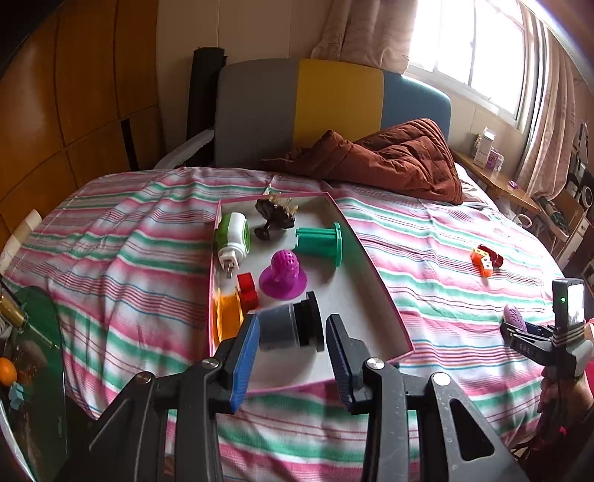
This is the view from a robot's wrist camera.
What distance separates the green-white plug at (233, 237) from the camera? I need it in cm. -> about 26.3 centimetres
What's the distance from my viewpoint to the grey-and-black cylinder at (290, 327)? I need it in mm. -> about 188 millimetres
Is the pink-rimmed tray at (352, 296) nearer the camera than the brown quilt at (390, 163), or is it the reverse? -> the pink-rimmed tray
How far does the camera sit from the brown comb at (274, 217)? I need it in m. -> about 0.313 metres
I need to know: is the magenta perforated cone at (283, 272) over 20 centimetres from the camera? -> yes
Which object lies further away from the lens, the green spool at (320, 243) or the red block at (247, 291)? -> the green spool
